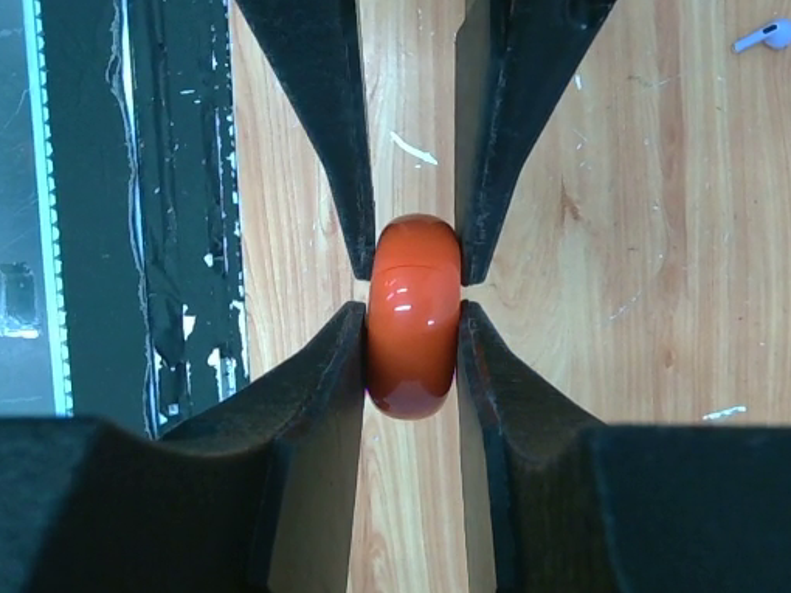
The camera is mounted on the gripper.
Operator: What's the range from the camera to the glossy orange-red plastic earbud near (414, 303), in centimetres? Format: JSON
Robot: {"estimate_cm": 12.4}
Operator: What is the real-world size of the glossy orange-red plastic earbud near (414, 303) at its longest, in centimetres? Format: JSON
Robot: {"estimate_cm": 4.6}
Operator: In the real world, how wide is the glossy orange-red plastic earbud near (414, 303), in centimetres? Format: JSON
Robot: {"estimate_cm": 1.9}
